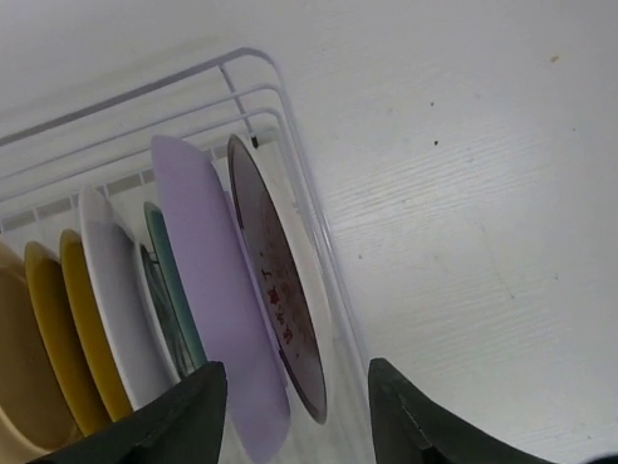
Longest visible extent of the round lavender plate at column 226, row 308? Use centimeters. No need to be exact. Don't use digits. seventeen centimetres
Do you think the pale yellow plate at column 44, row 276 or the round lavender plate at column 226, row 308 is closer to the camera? the round lavender plate
